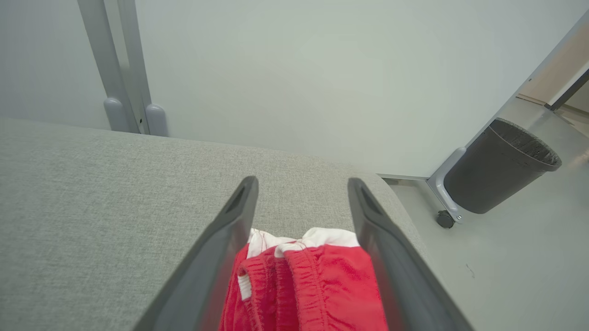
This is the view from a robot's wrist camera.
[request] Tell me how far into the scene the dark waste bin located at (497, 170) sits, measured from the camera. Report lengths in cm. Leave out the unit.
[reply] 76.8
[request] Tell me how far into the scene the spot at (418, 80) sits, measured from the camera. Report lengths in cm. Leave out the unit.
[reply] 56.3
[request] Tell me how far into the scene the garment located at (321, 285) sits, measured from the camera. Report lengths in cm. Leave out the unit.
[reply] 15.0
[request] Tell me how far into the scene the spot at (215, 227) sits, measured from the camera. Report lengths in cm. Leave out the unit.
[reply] 7.6
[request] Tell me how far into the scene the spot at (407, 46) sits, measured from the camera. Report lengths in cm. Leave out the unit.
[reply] 50.1
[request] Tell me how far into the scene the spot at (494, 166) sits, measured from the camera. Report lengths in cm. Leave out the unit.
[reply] 76.9
